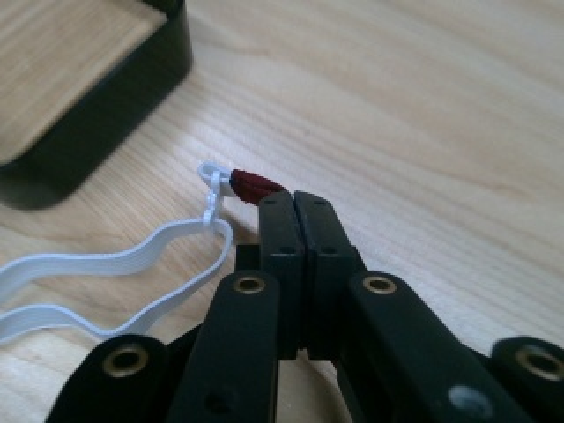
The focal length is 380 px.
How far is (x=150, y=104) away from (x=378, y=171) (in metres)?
0.089

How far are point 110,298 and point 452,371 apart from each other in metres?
0.103

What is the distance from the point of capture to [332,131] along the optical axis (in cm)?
14.8

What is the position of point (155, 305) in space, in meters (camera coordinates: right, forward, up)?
(-0.039, 0.117, -0.029)

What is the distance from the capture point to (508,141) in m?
0.151

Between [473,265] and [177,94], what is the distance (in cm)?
12.5

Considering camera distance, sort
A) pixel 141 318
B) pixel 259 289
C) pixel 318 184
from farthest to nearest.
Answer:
pixel 318 184, pixel 141 318, pixel 259 289

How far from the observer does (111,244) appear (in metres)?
0.126

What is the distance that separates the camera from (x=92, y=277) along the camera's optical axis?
0.121 meters

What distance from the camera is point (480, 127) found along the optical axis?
0.501 feet

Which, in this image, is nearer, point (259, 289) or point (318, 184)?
point (259, 289)

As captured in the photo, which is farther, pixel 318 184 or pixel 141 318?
pixel 318 184

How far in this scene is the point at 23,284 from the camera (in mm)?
119

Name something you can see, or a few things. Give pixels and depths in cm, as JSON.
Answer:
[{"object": "white strap", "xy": [106, 265], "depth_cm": 12.2}]

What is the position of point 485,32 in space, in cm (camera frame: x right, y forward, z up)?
(8.9, 17.3, 7.9)

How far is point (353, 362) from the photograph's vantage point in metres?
0.074

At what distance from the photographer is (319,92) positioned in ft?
0.509

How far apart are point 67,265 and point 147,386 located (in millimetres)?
88
